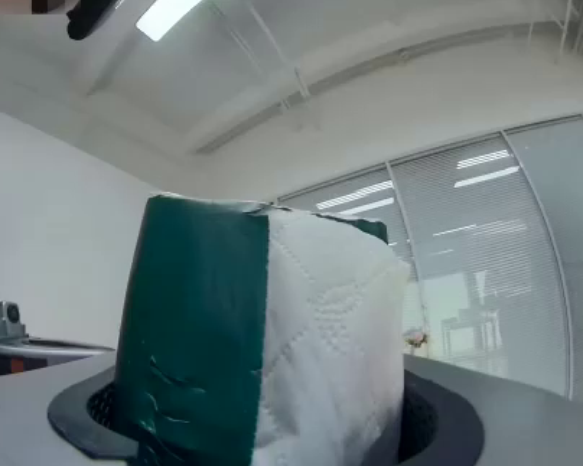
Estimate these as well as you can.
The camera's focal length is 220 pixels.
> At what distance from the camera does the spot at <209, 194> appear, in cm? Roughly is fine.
254
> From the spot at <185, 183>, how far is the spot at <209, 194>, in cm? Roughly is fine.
34
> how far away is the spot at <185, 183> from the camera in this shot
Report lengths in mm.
2282
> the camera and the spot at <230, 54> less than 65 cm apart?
no
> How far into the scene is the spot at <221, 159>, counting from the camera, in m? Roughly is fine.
2.65
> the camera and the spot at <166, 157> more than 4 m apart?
no
